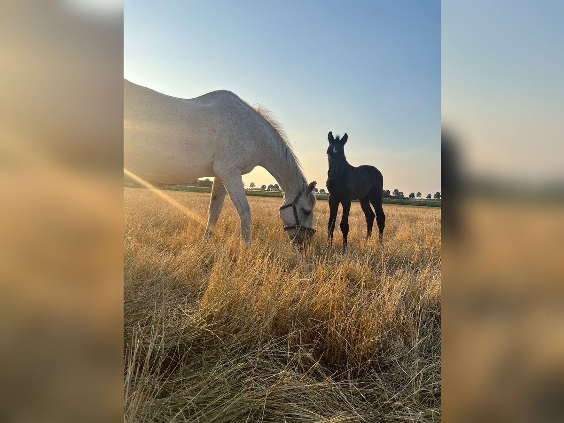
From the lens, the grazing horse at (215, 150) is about 290.8 centimeters away.
